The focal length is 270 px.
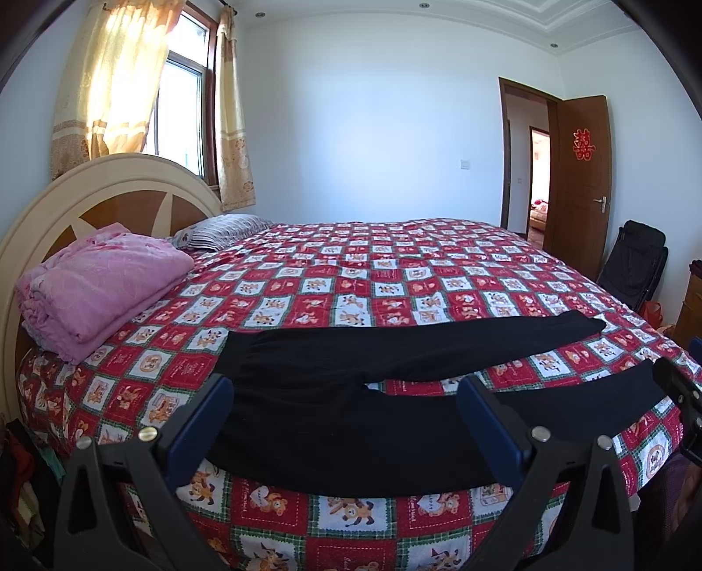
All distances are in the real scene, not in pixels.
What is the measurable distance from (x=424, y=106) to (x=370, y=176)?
2.777 feet

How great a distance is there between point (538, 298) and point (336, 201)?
196.8 centimetres

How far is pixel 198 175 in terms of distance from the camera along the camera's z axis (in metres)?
1.545

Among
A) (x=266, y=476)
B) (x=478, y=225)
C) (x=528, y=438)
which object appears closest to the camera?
(x=528, y=438)

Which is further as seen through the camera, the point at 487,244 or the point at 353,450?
the point at 487,244

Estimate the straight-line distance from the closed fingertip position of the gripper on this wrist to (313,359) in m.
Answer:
0.295

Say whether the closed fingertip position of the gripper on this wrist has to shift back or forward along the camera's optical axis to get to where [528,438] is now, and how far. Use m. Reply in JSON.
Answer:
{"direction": "back", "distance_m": 0.067}

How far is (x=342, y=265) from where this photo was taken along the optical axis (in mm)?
810

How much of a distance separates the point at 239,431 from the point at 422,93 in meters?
2.586

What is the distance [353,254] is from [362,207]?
1482 mm

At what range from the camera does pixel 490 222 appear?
7.331ft

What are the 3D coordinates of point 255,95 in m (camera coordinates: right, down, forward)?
(-0.786, -1.823, 1.798)

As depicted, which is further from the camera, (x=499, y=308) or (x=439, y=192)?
(x=439, y=192)

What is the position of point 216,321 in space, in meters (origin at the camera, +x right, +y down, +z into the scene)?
(-0.276, 0.047, 0.541)

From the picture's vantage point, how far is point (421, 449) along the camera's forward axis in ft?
0.874

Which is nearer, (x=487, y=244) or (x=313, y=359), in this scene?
(x=313, y=359)

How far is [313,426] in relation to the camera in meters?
0.298

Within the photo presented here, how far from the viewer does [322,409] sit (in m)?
0.318

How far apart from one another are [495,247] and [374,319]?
2.511ft

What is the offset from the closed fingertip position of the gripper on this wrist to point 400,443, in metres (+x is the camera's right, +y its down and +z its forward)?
(0.067, 0.132, 0.145)

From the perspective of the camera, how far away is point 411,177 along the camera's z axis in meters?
2.133

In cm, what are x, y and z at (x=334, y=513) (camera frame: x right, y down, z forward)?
(-0.8, 22.1, 21.4)

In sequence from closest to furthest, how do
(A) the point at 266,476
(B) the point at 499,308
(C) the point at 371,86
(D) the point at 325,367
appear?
1. (A) the point at 266,476
2. (D) the point at 325,367
3. (B) the point at 499,308
4. (C) the point at 371,86

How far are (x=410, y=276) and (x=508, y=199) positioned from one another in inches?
91.13

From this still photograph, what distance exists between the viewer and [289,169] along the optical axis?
2134 millimetres

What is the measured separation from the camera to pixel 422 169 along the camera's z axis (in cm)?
209.1

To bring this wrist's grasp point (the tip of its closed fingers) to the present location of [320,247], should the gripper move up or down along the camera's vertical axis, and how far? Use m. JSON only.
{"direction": "up", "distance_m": 0.239}
